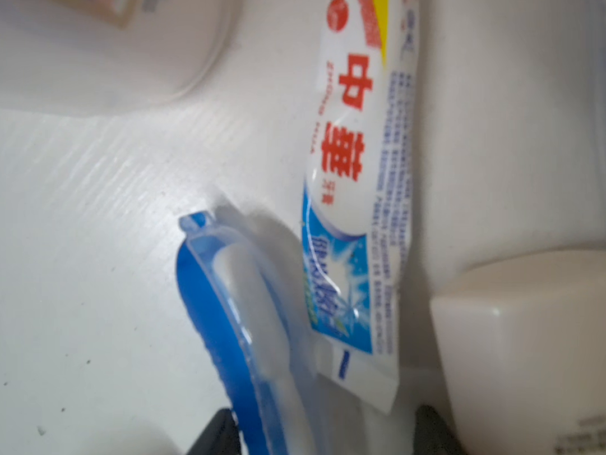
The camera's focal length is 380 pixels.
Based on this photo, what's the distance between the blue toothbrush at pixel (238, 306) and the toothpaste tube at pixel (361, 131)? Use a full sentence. Taking depth into account, the blue toothbrush at pixel (238, 306) and the toothpaste tube at pixel (361, 131) are 4 centimeters apart.
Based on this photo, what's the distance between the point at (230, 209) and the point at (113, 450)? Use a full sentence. Taking depth into account, the point at (230, 209) and the point at (113, 450) are 8 centimeters apart.
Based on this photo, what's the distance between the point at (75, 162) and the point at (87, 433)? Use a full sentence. Taking depth into account, the point at (75, 162) and the point at (87, 433) are 8 centimeters apart.
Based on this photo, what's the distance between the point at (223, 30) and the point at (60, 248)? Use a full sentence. Taking depth into account, the point at (223, 30) and the point at (60, 248) are 7 centimeters apart.
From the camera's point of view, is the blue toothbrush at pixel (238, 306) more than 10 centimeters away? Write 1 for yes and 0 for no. 0
